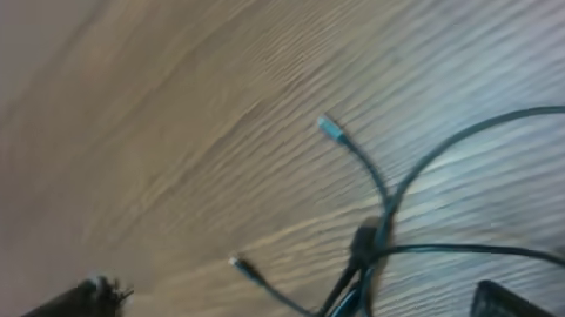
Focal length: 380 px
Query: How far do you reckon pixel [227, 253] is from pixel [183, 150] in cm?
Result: 12 cm
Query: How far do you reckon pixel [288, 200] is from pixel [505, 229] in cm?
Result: 18 cm
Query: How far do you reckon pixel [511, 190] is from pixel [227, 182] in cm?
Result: 26 cm
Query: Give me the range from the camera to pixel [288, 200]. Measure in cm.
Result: 35 cm
